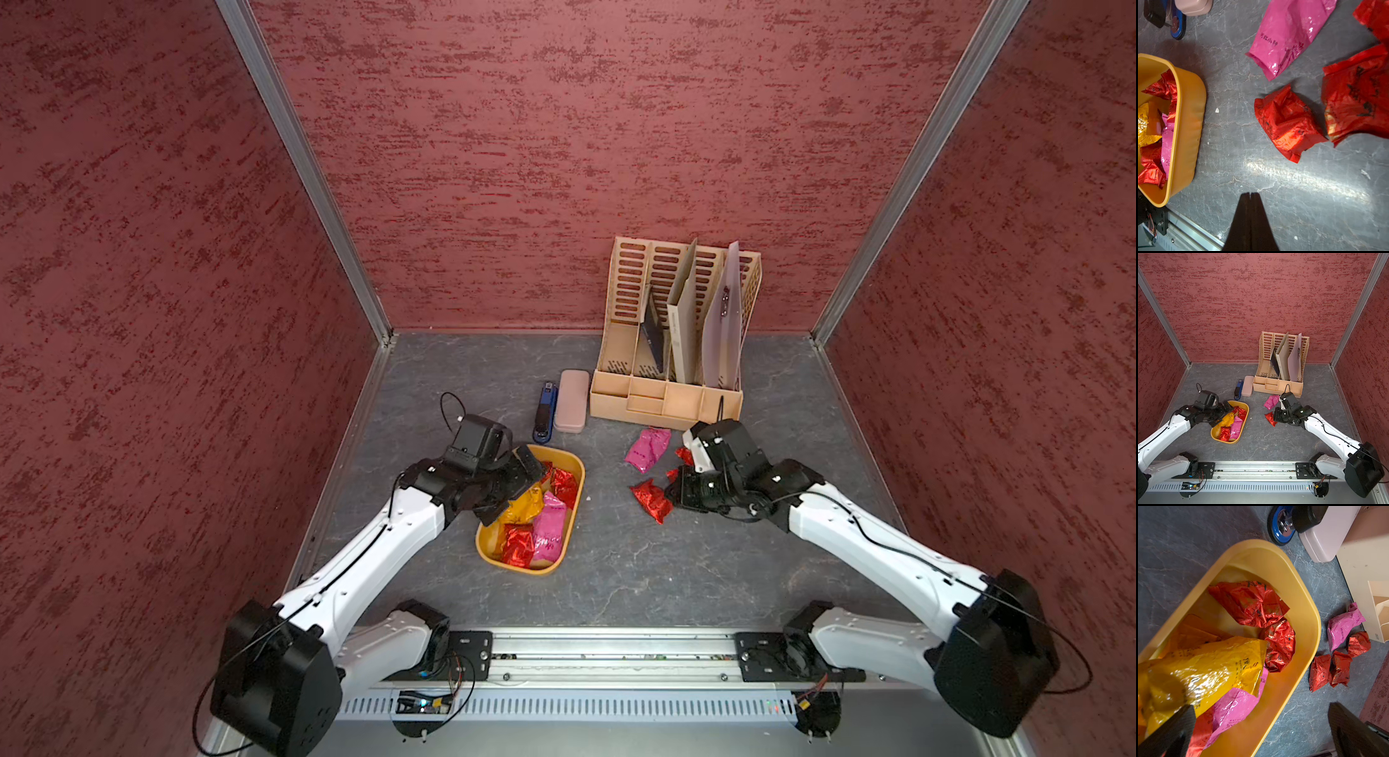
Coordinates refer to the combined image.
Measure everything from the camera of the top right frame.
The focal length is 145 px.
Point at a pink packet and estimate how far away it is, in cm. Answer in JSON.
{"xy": [1289, 32], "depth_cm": 15.5}
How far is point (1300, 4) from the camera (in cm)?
15.1
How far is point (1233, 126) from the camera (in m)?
0.243
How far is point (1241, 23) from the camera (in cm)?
22.0
